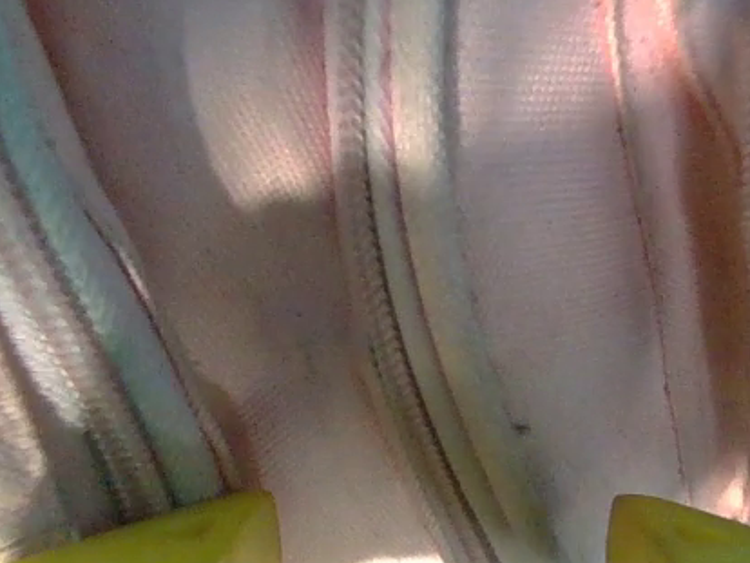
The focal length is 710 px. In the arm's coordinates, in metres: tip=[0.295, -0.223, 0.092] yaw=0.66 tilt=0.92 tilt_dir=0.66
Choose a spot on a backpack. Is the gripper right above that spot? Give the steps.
Backpack: pixel (450, 194)
Where the gripper would land: (361, 485)
Offset right in the image: about 0.010 m
Offset up in the image: about 0.043 m
Image right, in the arm's axes = (cos(yaw), sin(yaw)) = (cos(0.66), sin(0.66)) = (0.790, 0.613)
Image up, in the arm's axes = (-sin(yaw), cos(yaw)) = (-0.613, 0.790)
Move = offset right * image right + offset up * image up = 0.010 * (0.790, 0.613) + 0.043 * (-0.613, 0.790) = (-0.018, 0.040) m
Target = tip + move = (0.295, -0.223) + (-0.018, 0.040) = (0.277, -0.183) m
Length of the move = sqrt((-0.018)^2 + 0.040^2) = 0.044 m
Lined up (within 0.02 m)? 0.044 >= 0.02, so no
